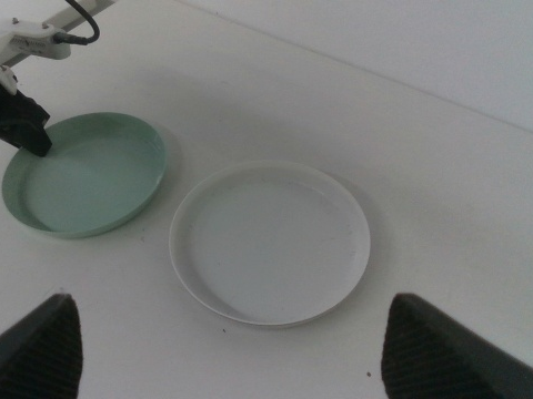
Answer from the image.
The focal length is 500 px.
How wide is the white bowl near 271,239, so I know how far to open the claw (mm)?
188
How far is the mint green bowl near 91,172 from where the picture was taken (mm)?
584
